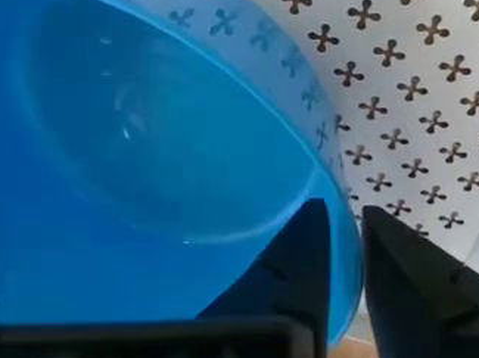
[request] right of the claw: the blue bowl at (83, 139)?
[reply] No
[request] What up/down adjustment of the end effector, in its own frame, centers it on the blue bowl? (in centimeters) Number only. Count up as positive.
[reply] 0.4
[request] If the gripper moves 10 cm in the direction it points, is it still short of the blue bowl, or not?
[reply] No
